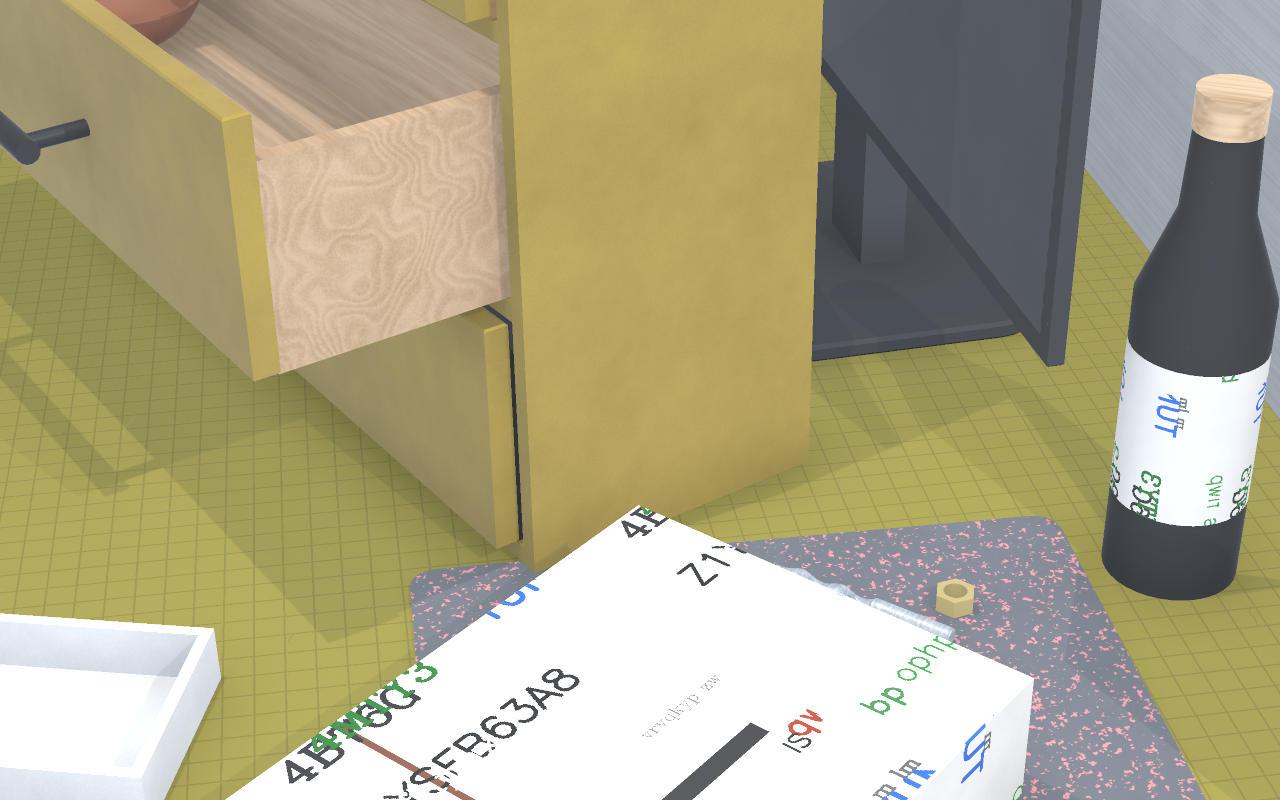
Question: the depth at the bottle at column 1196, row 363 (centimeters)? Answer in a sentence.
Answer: Along the camera's viewing axis, the bottle at column 1196, row 363 is 89.2cm out.

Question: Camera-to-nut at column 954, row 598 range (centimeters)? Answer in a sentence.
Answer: The camera sees the nut at column 954, row 598 at a depth of 94.0cm.

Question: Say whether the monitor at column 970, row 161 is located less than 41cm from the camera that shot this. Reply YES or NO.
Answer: NO

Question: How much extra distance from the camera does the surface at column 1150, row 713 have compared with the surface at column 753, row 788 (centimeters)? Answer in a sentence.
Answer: The surface at column 1150, row 713 sits deeper in the scene than the surface at column 753, row 788, by 12.5cm.

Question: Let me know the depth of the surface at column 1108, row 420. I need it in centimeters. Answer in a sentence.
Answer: The scene depth at the surface at column 1108, row 420 is 108.3cm.

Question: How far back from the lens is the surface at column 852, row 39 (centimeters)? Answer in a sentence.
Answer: Seen from the camera, the surface at column 852, row 39 lies at a depth of 113.7cm.

